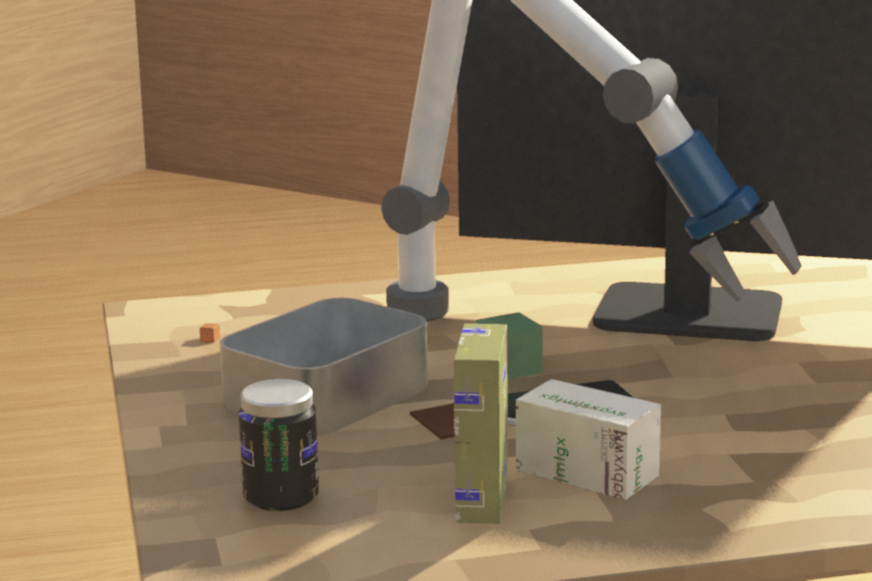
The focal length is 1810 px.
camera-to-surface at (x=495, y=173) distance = 2.24 meters
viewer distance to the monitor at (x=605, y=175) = 2.21 meters
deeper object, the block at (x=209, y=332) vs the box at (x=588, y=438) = The block
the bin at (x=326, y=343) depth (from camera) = 2.09 meters
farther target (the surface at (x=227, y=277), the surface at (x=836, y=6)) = The surface at (x=227, y=277)
